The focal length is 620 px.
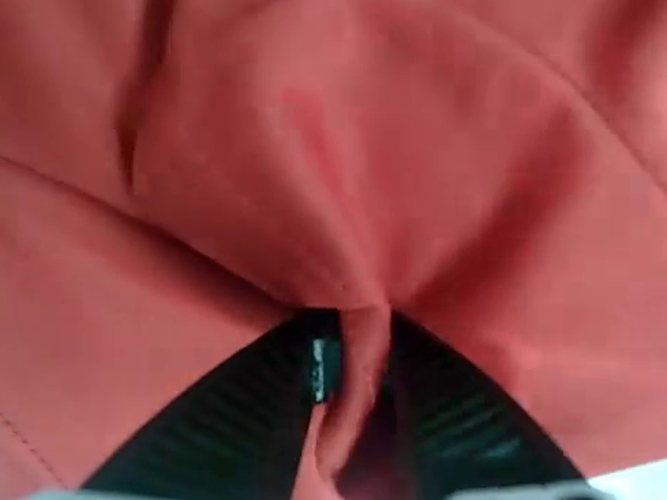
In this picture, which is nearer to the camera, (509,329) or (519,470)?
(519,470)

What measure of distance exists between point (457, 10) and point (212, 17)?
4.3cm

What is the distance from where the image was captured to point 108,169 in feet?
0.38

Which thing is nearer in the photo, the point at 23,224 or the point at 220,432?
the point at 220,432

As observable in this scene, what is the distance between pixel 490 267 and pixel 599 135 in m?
0.03

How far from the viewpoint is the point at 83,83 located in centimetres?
11.2

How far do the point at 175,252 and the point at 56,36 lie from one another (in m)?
0.04

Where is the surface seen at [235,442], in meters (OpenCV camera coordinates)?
(-0.014, 0.028, 0.093)

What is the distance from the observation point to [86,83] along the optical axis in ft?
0.37

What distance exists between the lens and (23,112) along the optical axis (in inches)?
4.48

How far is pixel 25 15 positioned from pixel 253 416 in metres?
0.08

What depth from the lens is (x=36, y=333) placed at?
0.415ft

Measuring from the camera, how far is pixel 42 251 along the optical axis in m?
0.12

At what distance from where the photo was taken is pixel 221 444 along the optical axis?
0.09m

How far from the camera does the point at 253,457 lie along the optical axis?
90mm

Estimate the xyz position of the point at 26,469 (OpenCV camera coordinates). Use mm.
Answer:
(-64, 46, 135)
